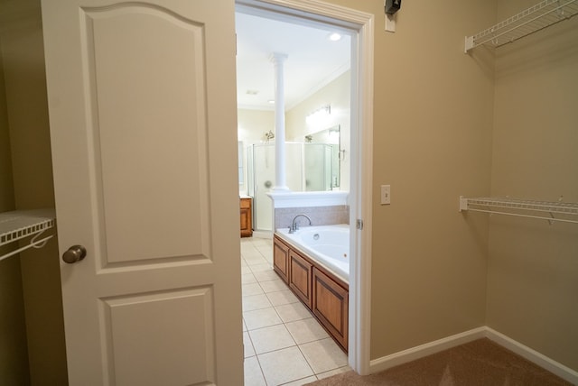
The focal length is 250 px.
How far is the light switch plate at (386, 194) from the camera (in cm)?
151.5
